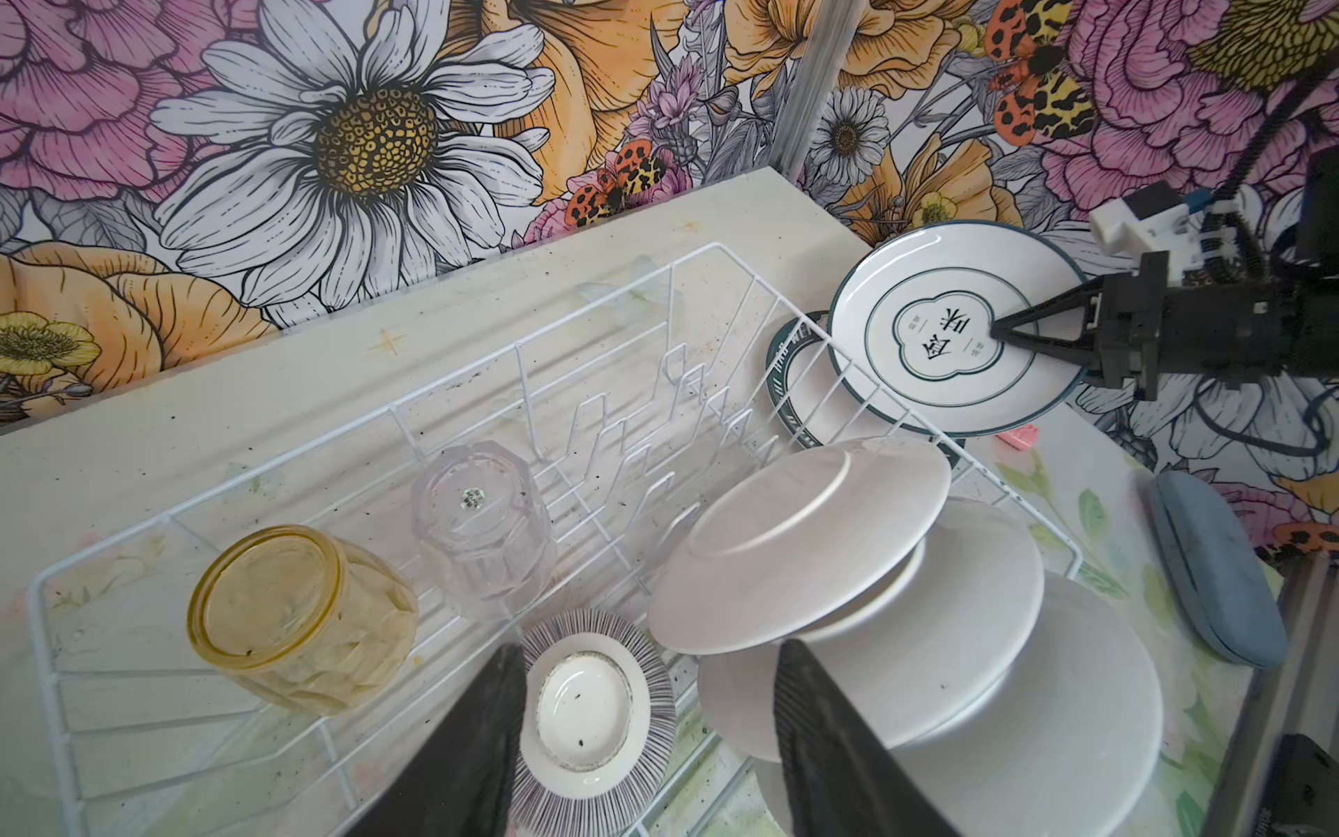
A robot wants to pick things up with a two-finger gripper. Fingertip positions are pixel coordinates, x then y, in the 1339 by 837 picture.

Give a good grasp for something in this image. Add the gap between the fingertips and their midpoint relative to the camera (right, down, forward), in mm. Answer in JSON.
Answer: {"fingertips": [[406, 574], [555, 499]], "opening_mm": 89, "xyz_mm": [-98, 73, 278]}

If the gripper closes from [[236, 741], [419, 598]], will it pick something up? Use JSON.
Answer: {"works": false, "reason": "slips"}

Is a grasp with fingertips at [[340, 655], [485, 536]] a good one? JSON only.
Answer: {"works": false, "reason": "finger_hits_object"}

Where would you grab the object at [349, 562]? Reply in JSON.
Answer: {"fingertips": [[234, 714], [373, 534]]}

